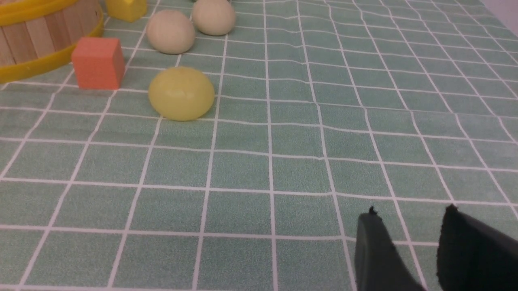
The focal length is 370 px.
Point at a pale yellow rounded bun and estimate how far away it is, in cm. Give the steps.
Pixel: (170, 28)
Edges: (146, 31), (194, 31)
Size in the image = 194 - 146 = 48 px
Physical size ≈ 5.1 cm
Distance from the camera = focal length * physical size / size in the image = 370 * 5.1 / 48 = 39.3 cm
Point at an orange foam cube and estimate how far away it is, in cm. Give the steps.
Pixel: (98, 57)
Edges: (72, 63), (124, 63)
Size in the image = 124 - 72 = 52 px
Physical size ≈ 4.6 cm
Distance from the camera = focal length * physical size / size in the image = 370 * 4.6 / 52 = 32.7 cm
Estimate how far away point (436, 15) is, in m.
0.55
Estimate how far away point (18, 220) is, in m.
0.24
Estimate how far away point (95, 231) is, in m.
0.24
